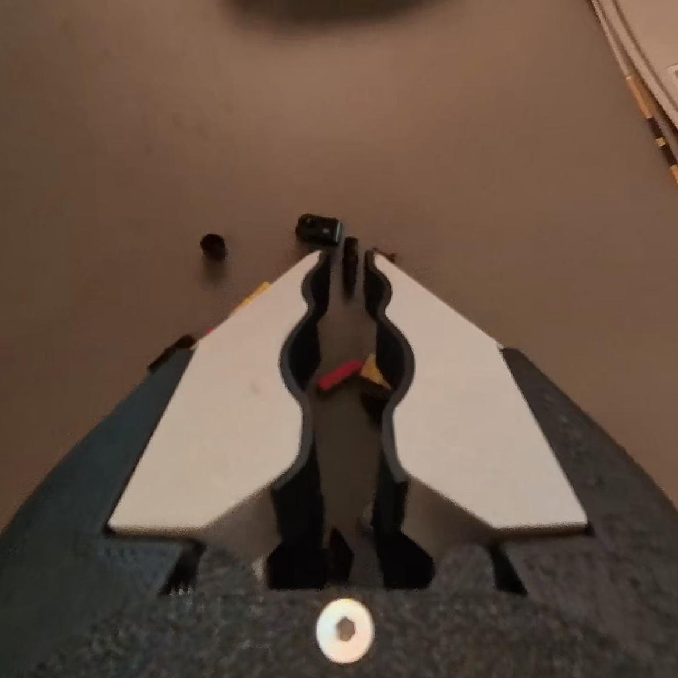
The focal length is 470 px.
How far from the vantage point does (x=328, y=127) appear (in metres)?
0.17

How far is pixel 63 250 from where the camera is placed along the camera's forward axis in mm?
151

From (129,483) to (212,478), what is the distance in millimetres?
12

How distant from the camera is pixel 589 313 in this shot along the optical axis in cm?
17.3

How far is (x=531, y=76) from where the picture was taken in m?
0.18

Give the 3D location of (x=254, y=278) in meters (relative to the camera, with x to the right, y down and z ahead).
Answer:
(-0.029, -0.021, 0.159)

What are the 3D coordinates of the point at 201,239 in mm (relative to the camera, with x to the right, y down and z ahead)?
(-44, -33, 150)

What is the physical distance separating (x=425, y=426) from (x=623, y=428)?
129 millimetres

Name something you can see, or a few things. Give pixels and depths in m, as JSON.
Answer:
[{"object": "black bush", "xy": [212, 246], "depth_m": 0.153}, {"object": "black connector", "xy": [318, 229], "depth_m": 0.156}, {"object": "small black pin", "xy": [349, 262], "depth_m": 0.159}, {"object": "desk", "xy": [36, 111], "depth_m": 0.154}]

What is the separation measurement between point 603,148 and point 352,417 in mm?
146

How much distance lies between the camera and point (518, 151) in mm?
175

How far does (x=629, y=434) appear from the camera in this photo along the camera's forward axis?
171mm

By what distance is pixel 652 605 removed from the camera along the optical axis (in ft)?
0.18

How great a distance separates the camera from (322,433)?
15.7cm

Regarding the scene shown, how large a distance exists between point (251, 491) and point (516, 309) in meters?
0.13
